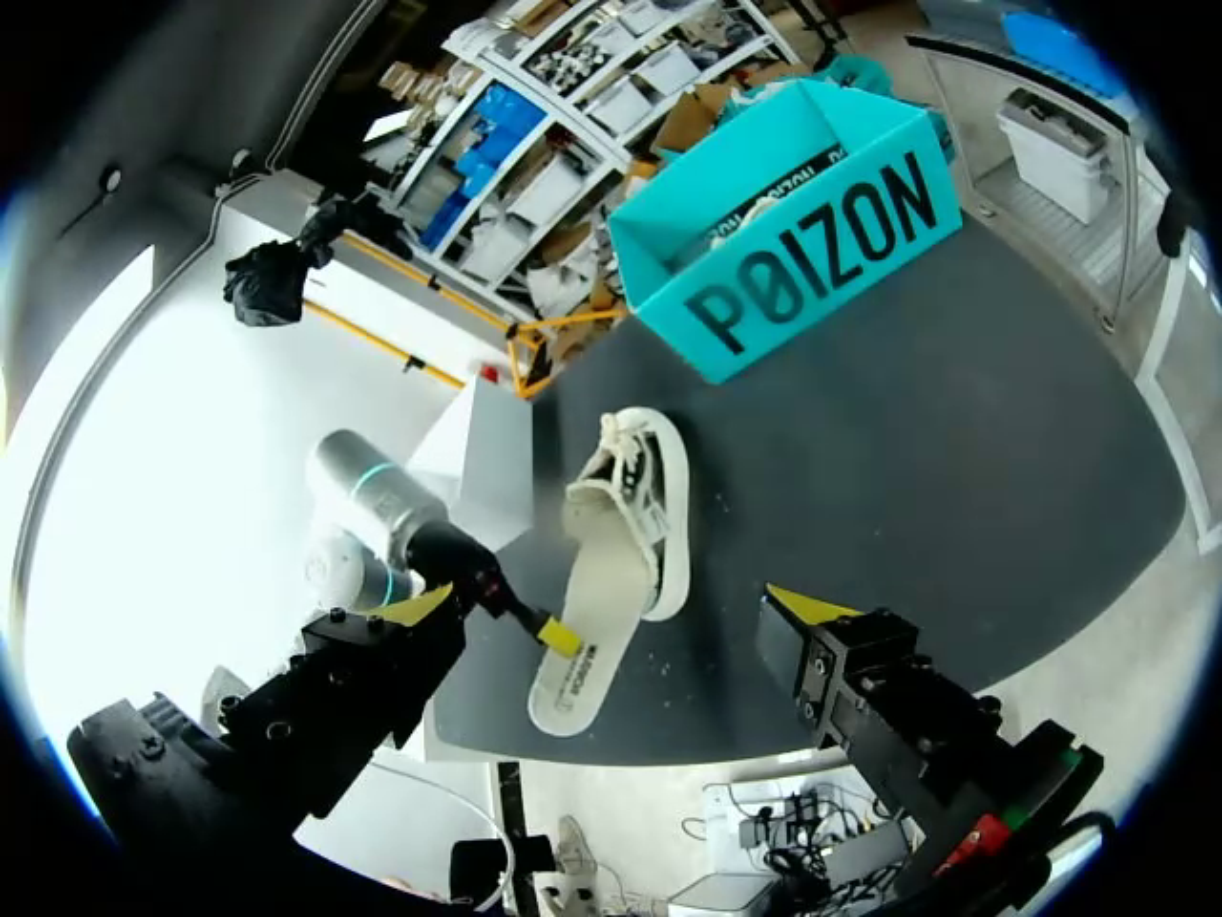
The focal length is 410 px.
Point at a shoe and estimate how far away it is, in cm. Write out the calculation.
Pixel: (646, 488)
Opposite edges: (572, 567), (688, 588)
Apparent size = √((688 − 572)² + (588 − 567)²) = 118 px
Physical size ≈ 12.2 cm
Distance = focal length × physical size / apparent size = 410 × 12.2 / 118 = 42.4 cm
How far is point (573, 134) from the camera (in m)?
1.688
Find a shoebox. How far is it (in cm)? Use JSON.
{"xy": [821, 249], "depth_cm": 32.5}
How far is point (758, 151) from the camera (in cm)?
44.9
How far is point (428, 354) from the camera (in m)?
2.312
